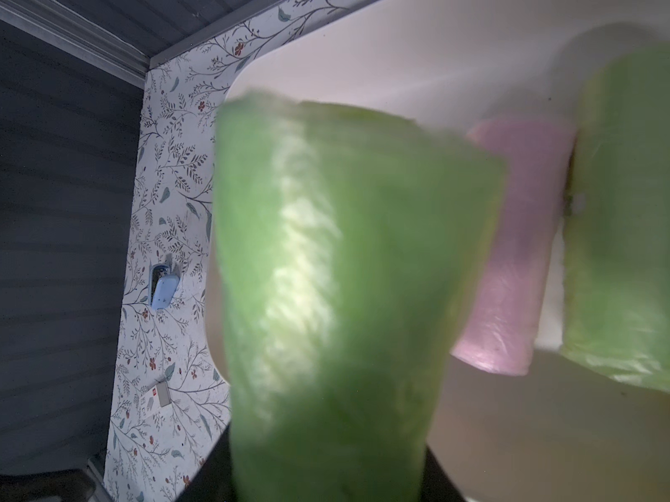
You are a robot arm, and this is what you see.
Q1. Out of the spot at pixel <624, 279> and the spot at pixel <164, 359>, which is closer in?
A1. the spot at pixel <624, 279>

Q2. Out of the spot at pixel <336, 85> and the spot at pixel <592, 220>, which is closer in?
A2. the spot at pixel <592, 220>

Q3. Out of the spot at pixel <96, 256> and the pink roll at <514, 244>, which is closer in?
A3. the pink roll at <514, 244>

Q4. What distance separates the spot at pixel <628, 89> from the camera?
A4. 0.137 m

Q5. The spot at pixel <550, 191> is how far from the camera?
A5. 0.150 m

